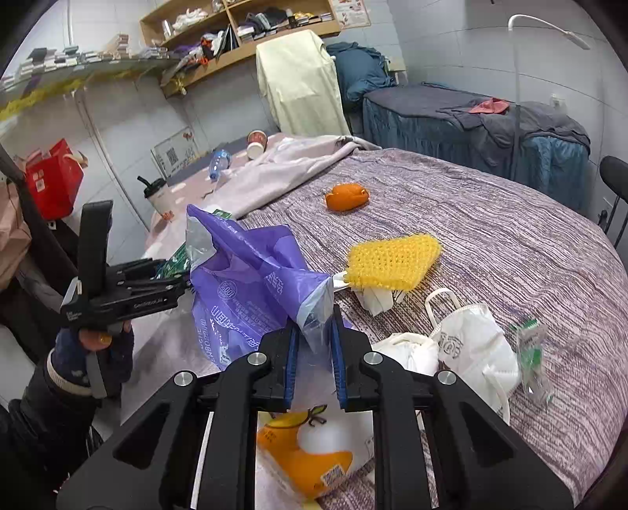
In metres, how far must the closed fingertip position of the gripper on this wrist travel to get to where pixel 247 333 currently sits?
0.045

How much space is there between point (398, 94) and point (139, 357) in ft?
6.059

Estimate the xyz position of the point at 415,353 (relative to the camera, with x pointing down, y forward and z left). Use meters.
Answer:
(0.068, 0.145, -0.068)

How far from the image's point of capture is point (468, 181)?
0.312 metres

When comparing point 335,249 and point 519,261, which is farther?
point 335,249

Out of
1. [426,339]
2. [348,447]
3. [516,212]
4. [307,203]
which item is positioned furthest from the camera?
[307,203]

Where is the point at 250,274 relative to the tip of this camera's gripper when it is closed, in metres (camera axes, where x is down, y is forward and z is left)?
(-0.024, 0.013, 0.041)

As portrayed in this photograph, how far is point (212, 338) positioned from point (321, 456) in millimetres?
103

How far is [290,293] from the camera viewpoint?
9.9 cm

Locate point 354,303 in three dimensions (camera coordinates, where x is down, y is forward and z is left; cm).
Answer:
(4.9, 23.4, -3.9)

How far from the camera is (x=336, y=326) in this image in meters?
0.095

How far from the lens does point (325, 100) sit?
123.1 centimetres

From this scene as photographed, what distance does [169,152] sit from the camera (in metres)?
1.396

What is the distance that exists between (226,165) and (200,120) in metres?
1.361

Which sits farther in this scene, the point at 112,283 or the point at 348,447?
the point at 112,283

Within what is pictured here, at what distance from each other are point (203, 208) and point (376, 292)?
1.479 feet

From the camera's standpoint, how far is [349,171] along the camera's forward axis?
1.713 feet

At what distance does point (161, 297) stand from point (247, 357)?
14.0 centimetres

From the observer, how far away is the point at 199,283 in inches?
6.51

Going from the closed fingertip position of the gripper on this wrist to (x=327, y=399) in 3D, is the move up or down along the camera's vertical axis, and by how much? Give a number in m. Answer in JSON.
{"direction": "down", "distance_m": 0.046}

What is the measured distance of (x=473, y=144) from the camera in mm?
555

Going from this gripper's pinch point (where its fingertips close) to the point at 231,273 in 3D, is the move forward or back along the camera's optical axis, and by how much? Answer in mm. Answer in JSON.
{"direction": "forward", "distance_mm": 27}

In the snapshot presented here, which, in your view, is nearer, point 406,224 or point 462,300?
point 462,300

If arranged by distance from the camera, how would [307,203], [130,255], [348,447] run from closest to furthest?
[348,447], [307,203], [130,255]

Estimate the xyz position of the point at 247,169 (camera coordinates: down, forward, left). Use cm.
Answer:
(-20.0, 53.4, 16.0)

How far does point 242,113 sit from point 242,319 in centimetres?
208.3

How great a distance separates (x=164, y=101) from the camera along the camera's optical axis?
133.1cm
